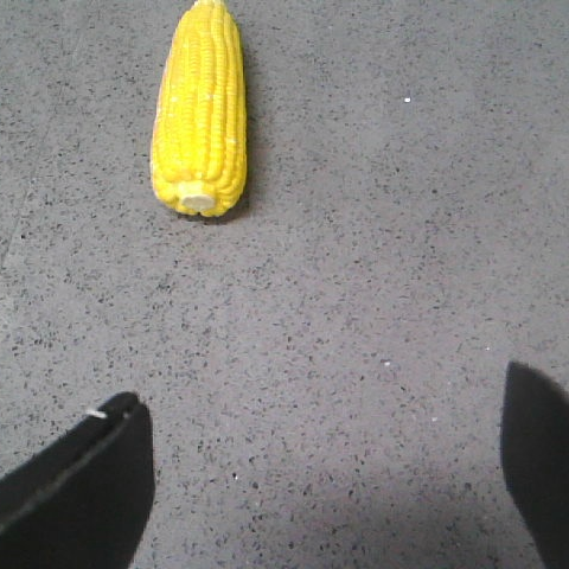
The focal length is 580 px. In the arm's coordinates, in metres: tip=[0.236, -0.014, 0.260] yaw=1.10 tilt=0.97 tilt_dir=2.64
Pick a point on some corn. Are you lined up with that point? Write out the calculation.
Corn: at (199, 109)
Going straight down, the gripper lands at: (317, 562)
Error right in the picture ≈ -0.064 m
Error up in the picture ≈ 0.213 m
Picture right, in the arm's axes = (cos(yaw), sin(yaw)) = (cos(1.10), sin(1.10)) = (0.454, 0.891)
Picture up, in the arm's axes = (-sin(yaw), cos(yaw)) = (-0.891, 0.454)
Move = error right · picture right + error up · picture up = -0.064 · (0.454, 0.891) + 0.213 · (-0.891, 0.454) = (-0.219, 0.040) m
Goal = tip + move = (0.236, -0.014) + (-0.219, 0.040) = (0.017, 0.026) m
Length of the move = √((-0.219)² + 0.040²) = 0.223 m
Lined up (within 0.02 m)? 0.223 ≥ 0.02, so no
